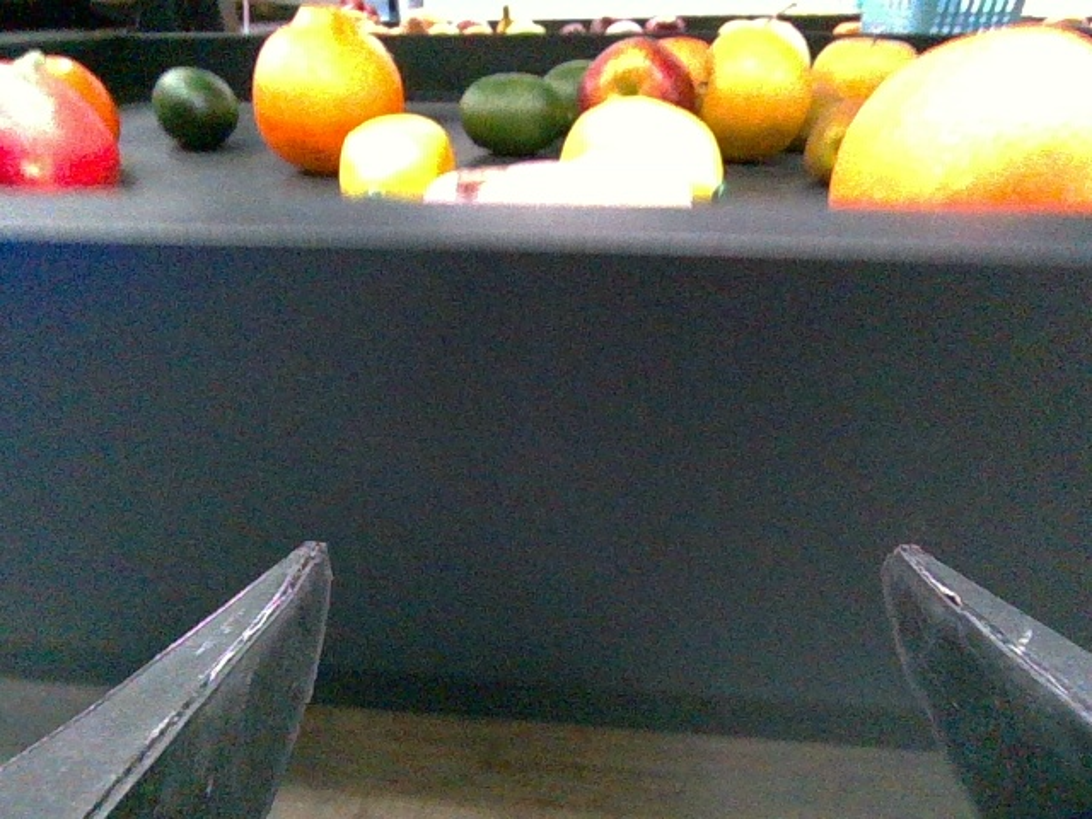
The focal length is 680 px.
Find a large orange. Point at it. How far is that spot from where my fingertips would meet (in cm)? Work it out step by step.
Where the fingertips would meet: pixel (599, 570), depth ≈ 10.0 cm
Large orange: pixel (328, 77), depth ≈ 43.7 cm
Ahead = object depth − fingertip depth = 43.7 − 10.0 = 33.7 cm
Right of the fingertips ≈ -14.9 cm
Down from the fingertips ≈ -24.3 cm
Straight-line distance = √(ahead² + right² + down²) = √(33.7² + (-14.9)² + (-24.3)²) = 44.1 cm
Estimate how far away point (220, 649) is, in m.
0.07
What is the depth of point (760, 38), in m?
0.45
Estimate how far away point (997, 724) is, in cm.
7.8
